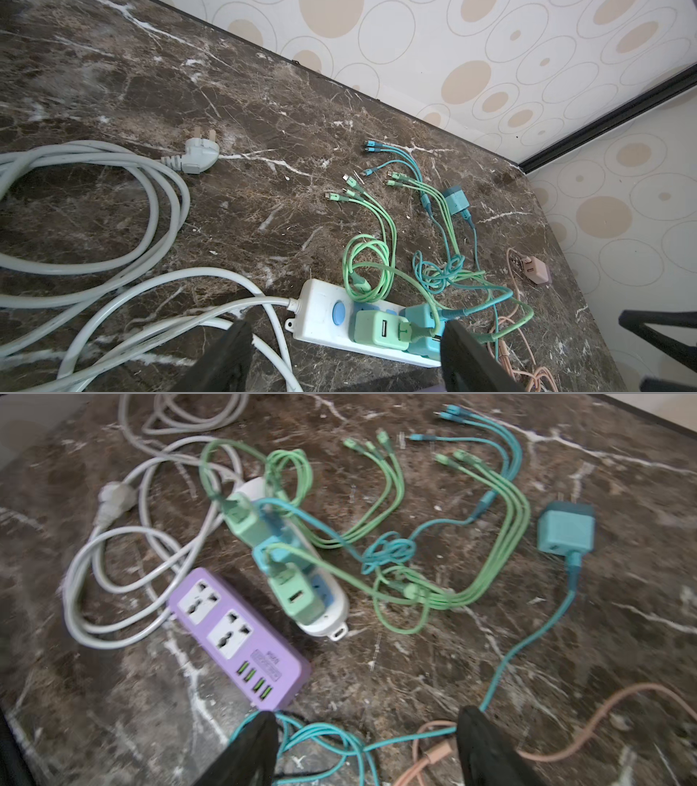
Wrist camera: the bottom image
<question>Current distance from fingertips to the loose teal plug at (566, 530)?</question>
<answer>The fingertips are 0.269 m from the loose teal plug at (566, 530).</answer>
